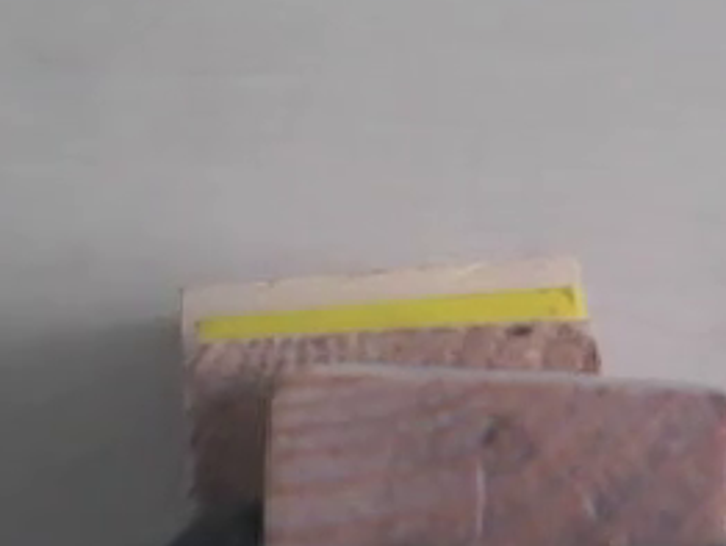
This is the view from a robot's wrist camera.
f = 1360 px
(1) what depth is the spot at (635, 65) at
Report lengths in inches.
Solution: 14 inches.
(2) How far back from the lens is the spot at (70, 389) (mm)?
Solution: 345 millimetres.
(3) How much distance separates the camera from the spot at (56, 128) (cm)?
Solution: 35 centimetres.
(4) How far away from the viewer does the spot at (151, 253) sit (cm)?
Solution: 35 centimetres.
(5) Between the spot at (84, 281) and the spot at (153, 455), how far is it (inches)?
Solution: 2 inches.
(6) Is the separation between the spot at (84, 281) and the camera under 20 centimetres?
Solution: No.
